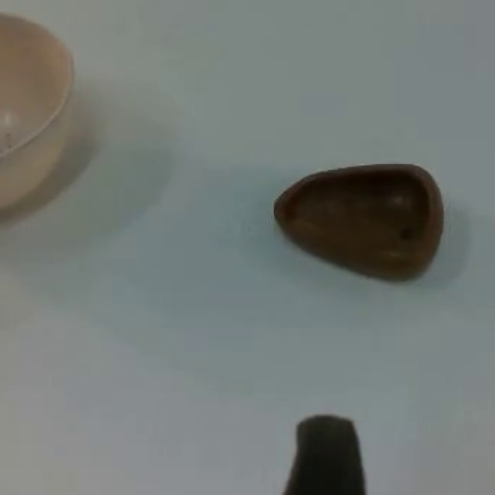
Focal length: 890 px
The cup: how long? 4 in.
